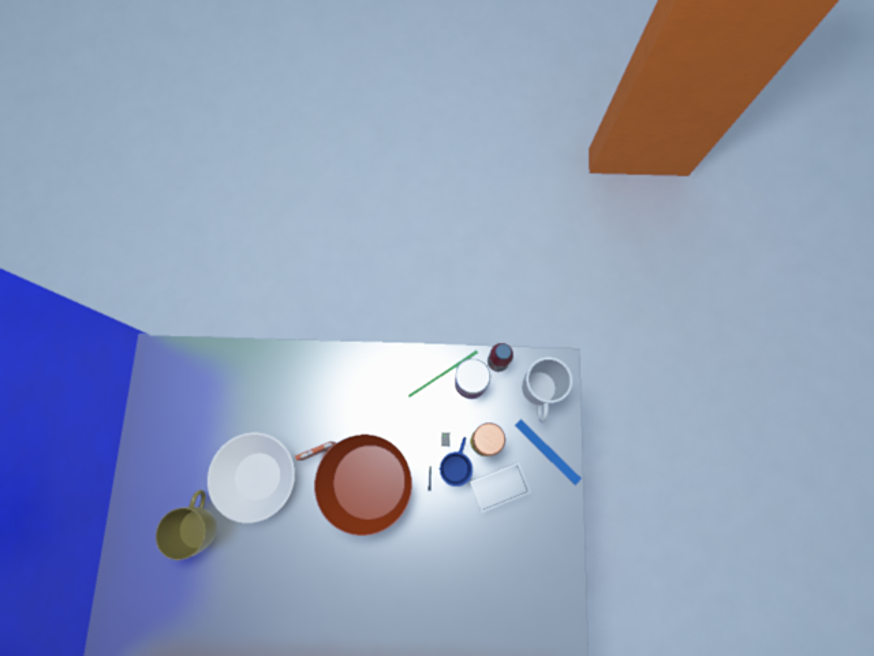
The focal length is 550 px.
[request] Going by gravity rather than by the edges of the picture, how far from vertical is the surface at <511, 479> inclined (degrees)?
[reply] 89
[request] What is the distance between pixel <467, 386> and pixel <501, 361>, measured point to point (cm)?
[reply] 9.3
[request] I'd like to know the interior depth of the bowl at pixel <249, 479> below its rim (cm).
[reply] 4.3
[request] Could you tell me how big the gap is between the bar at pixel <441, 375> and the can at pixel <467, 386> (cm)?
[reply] 0.9
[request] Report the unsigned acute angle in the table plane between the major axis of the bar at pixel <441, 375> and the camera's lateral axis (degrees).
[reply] 33
